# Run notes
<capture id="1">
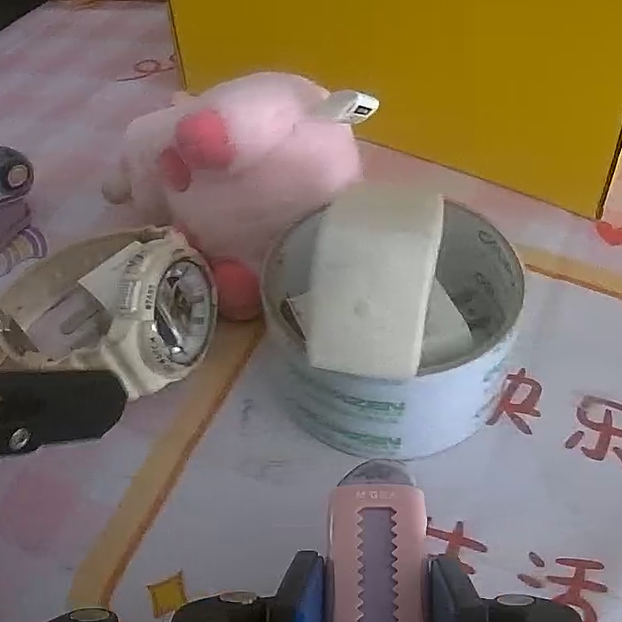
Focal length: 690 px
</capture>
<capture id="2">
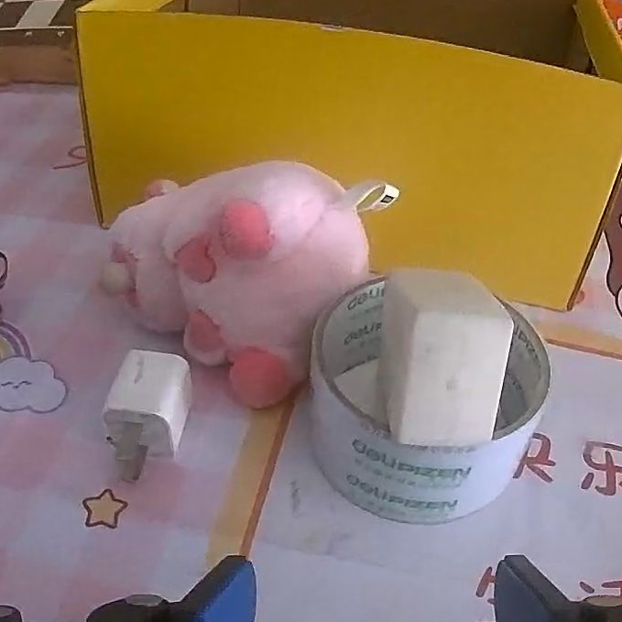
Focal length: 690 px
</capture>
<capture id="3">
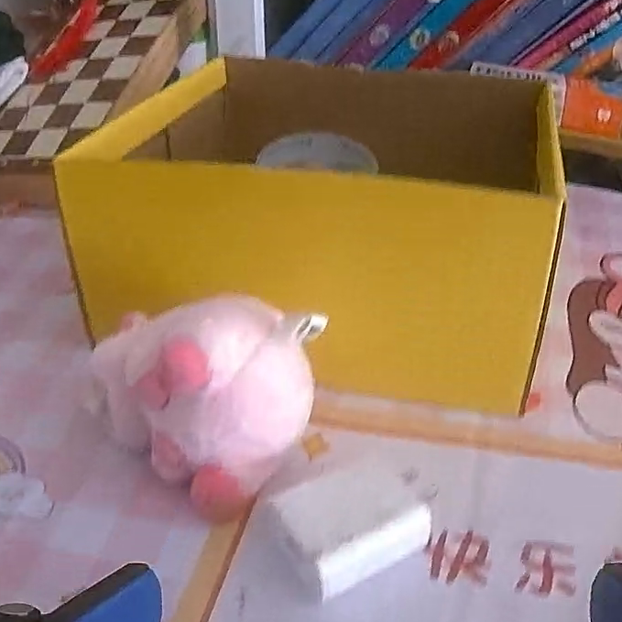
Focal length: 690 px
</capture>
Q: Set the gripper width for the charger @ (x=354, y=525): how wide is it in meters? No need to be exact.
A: I'd estimate 0.05 m.
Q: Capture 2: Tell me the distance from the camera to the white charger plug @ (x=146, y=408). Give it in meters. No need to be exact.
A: Roughly 0.22 m from the viewpoint.
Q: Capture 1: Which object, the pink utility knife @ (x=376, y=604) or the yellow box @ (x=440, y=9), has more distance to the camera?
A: the yellow box
